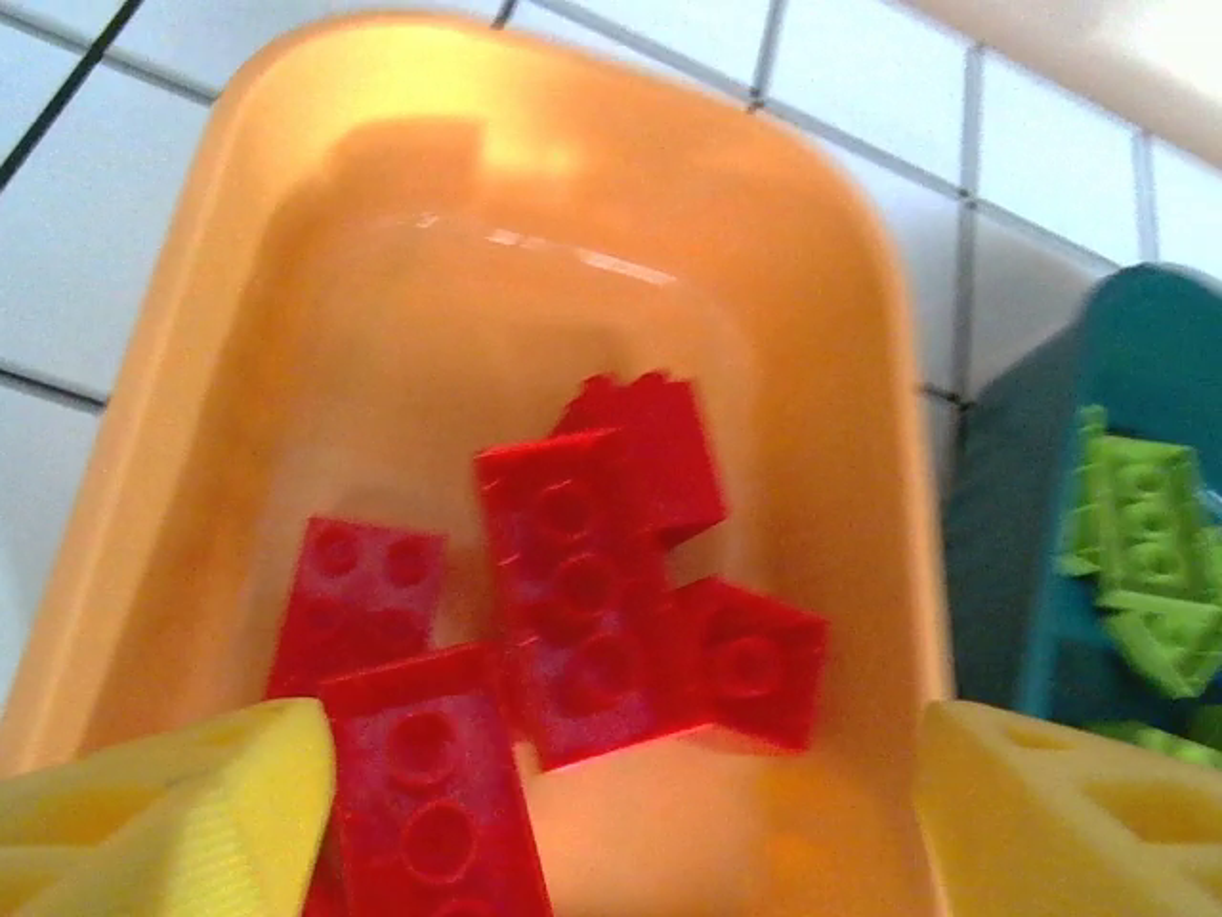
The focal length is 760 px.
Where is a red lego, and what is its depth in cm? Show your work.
Pixel: (367, 583)
Opposite edges: (289, 599), (426, 634)
Size in pixels = √((426 − 289)² + (634 − 599)²) = 141 px
Real size ≈ 3.0 cm
Depth = focal length × real size / size in pixels = 760 × 3.0 / 141 = 16.2 cm
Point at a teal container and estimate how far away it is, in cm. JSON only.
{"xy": [1138, 354], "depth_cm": 25.3}
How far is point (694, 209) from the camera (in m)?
0.22
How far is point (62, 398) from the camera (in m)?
0.18
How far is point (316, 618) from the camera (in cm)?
16.3
